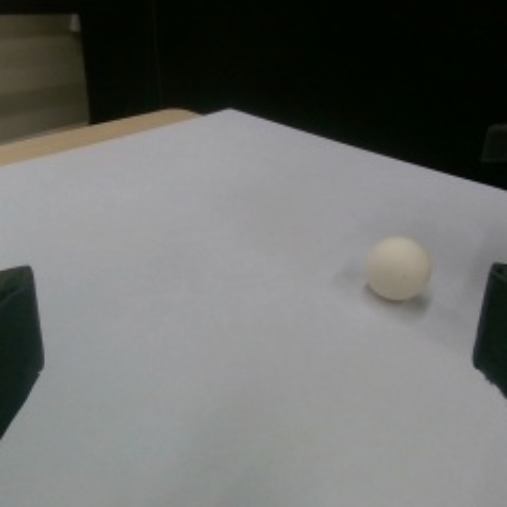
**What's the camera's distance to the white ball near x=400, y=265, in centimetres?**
27.6

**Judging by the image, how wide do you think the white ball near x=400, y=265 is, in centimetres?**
3.7

